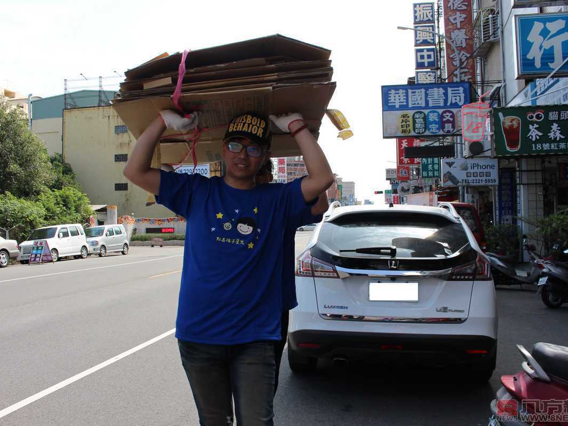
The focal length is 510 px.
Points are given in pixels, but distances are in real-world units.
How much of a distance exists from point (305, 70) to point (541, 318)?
6.96 m

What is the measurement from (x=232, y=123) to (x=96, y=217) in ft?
132

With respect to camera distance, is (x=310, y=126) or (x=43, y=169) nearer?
(x=310, y=126)

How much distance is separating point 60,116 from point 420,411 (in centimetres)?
5739

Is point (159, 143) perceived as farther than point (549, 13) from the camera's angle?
No

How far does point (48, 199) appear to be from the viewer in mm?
29492

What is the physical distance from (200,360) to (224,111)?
1208 millimetres

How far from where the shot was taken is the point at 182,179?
8.07ft

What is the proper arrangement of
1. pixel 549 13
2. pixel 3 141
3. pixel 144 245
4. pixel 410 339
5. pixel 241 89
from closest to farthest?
pixel 241 89
pixel 410 339
pixel 549 13
pixel 3 141
pixel 144 245

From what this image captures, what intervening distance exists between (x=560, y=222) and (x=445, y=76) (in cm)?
1619

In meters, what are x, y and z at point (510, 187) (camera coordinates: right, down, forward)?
(8.32, -0.95, 18.75)

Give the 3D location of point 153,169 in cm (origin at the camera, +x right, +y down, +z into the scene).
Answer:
(-63, -21, 248)

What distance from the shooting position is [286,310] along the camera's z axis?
2748mm

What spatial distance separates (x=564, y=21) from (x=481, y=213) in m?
14.4

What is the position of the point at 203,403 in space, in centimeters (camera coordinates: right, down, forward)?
(-35, 83, 225)

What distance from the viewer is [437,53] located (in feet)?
91.3

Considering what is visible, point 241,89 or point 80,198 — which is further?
point 80,198

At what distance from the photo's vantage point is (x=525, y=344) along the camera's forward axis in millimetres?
6033

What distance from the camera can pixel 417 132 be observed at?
16.9m

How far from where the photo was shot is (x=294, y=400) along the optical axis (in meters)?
4.17

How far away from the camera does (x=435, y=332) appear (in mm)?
3799

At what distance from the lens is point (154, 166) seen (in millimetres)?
2909

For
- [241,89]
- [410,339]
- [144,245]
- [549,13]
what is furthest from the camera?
[144,245]
